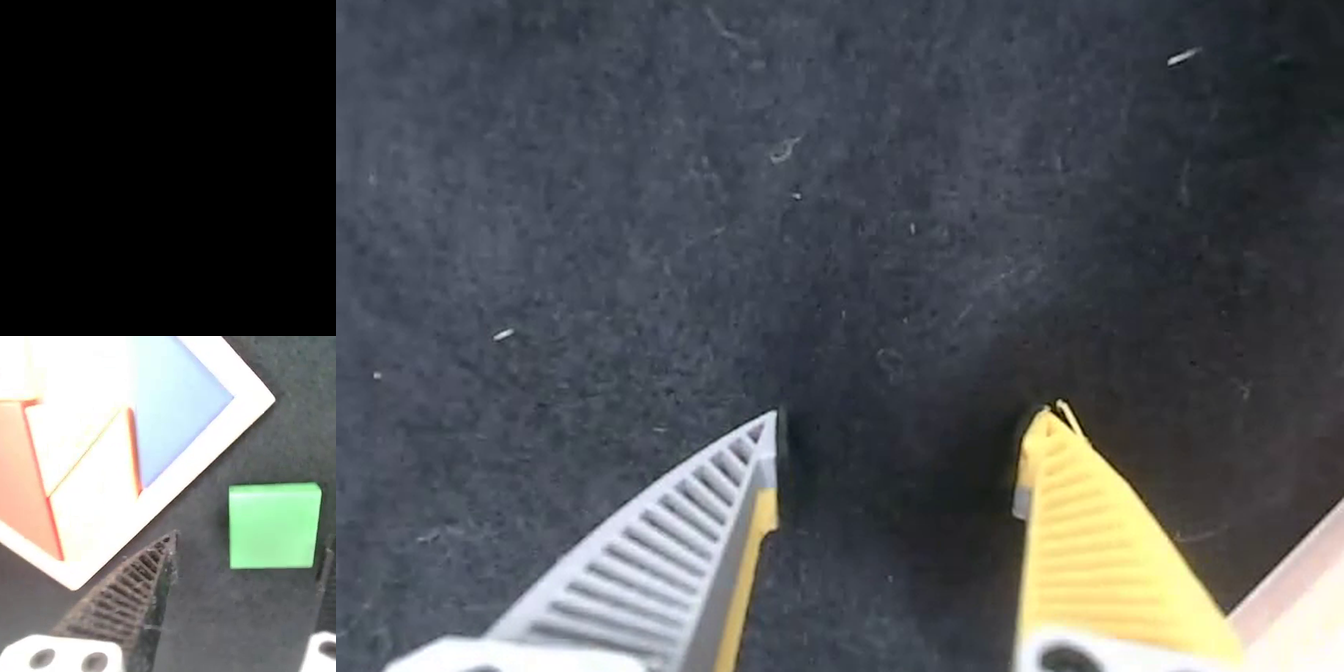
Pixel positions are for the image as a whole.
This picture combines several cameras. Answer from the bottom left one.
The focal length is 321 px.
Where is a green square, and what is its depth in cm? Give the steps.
Position in the image: (273, 524)
Endpoints: (229, 526), (317, 524)
Span in the image = sqrt((317 - 229)^2 + (526 - 524)^2) = 88 px
Physical span ≈ 3.4 cm
Depth = focal length * physical span / span in the image = 321 * 3.4 / 88 = 12.4 cm
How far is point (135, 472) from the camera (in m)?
0.123
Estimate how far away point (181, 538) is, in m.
0.140
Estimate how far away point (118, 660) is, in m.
0.072
